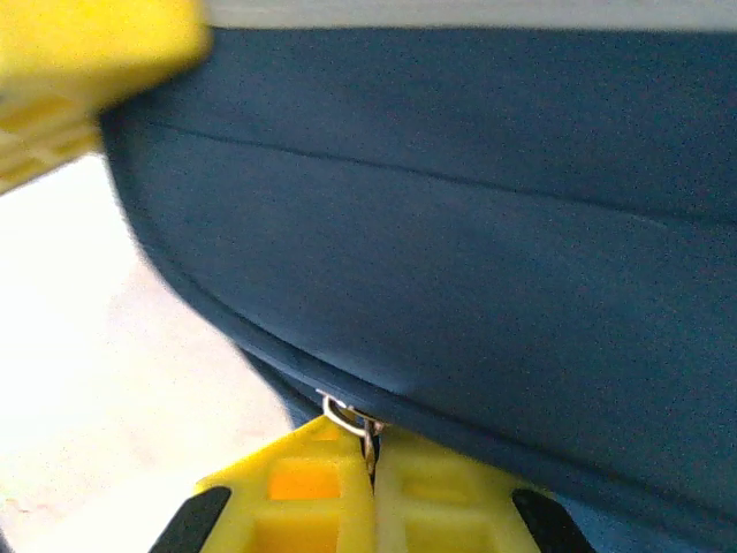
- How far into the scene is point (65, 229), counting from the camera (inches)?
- 10.0 inches
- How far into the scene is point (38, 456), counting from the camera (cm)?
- 25.4 centimetres
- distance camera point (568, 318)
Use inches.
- 2.7 inches
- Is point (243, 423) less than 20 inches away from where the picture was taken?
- yes
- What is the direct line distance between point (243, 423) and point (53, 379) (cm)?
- 13.3 centimetres
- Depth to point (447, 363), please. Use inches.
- 2.9 inches
